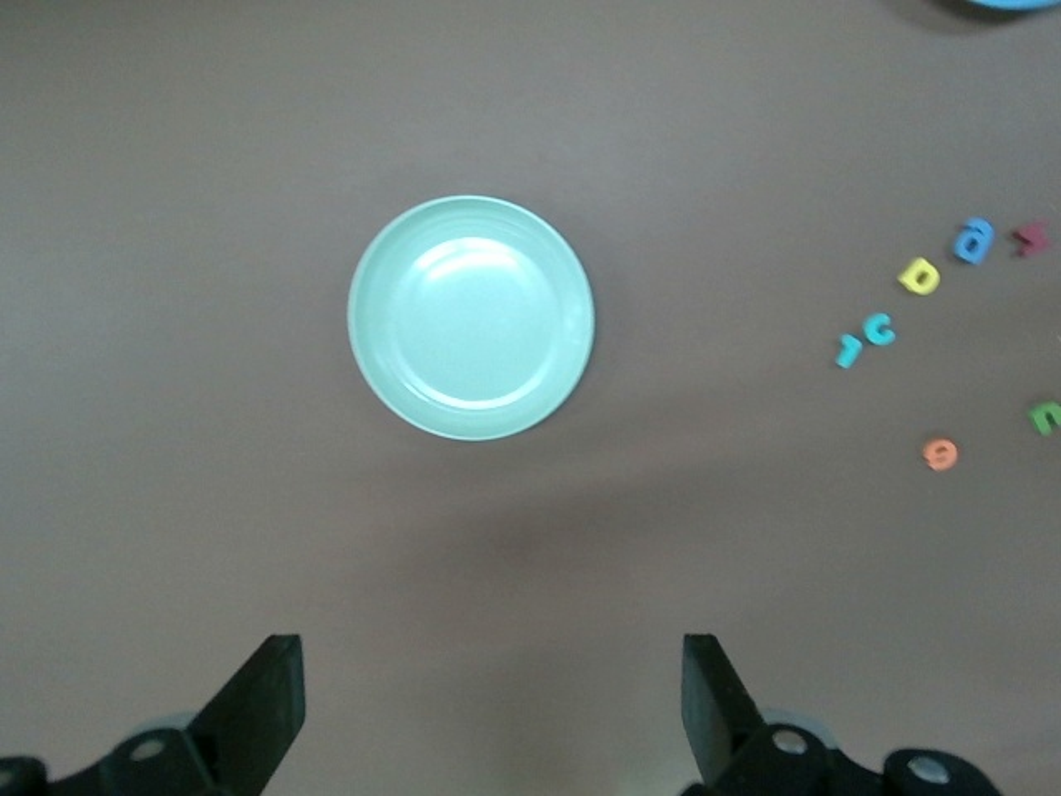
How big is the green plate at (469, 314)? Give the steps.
Real size ≈ 19.7 cm
Opposite edges: (470, 196), (470, 440)
Apparent size = 440 − 196 = 244 px
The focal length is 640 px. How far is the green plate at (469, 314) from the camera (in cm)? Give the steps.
Depth = focal length × real size / apparent size = 640 × 19.7 / 244 = 51.7 cm
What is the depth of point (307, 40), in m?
0.506
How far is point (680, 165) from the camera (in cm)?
52.0
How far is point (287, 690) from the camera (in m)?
0.142
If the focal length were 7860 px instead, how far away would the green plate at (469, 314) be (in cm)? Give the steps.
Depth = focal length × real size / apparent size = 7860 × 19.7 / 244 = 634.6 cm
